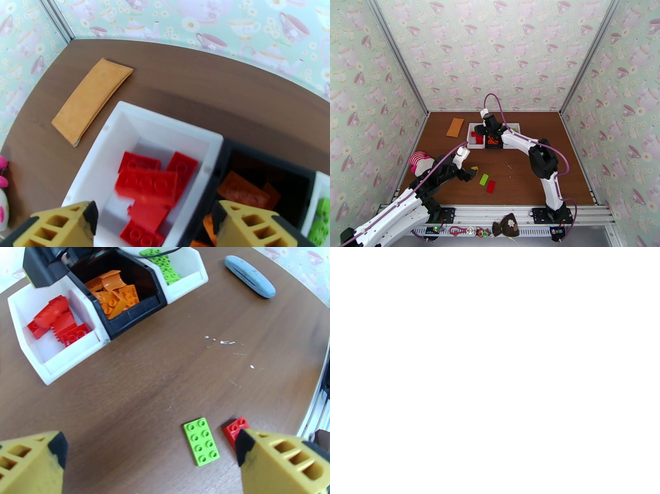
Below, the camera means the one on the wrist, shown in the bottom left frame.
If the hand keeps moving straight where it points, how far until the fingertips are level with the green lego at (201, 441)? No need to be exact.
0.09 metres

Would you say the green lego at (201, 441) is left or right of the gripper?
Right

